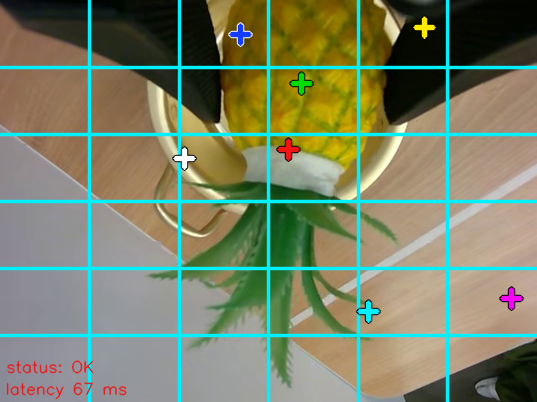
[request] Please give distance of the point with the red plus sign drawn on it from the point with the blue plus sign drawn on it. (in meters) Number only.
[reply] 0.039
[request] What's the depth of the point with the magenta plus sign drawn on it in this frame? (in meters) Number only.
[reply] 0.369
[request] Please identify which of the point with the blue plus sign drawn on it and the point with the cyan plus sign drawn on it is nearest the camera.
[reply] point with the blue plus sign drawn on it
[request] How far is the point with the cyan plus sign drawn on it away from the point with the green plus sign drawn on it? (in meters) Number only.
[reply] 0.362
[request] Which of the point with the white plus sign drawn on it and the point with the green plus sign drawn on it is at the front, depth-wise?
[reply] point with the green plus sign drawn on it
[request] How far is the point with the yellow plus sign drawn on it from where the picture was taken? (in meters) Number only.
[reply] 0.091
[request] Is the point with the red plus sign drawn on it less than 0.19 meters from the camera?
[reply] yes
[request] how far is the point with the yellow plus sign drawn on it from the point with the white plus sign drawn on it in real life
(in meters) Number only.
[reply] 0.167
